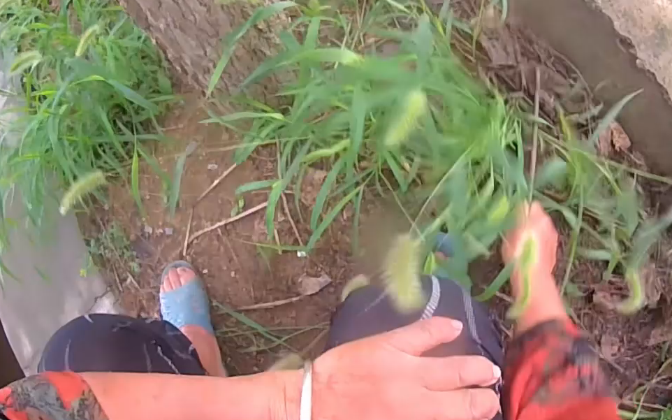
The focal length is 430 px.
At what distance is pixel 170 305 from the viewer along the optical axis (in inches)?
26.47

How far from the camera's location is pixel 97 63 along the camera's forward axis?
1.899ft

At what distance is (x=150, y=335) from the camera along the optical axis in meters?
0.36

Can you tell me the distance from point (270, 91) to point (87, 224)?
46.0 cm

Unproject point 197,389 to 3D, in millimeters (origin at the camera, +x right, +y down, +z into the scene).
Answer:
(-84, 105, 230)

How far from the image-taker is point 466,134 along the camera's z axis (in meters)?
0.50

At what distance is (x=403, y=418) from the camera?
8.02 inches

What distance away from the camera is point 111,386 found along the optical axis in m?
0.22

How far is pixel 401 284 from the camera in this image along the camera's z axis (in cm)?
24.1

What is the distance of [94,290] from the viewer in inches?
28.00

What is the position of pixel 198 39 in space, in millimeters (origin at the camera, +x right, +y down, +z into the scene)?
(-154, -182, 427)

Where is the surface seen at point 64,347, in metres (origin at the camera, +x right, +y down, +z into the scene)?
(-0.224, 0.112, 0.288)

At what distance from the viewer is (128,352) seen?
31.5cm
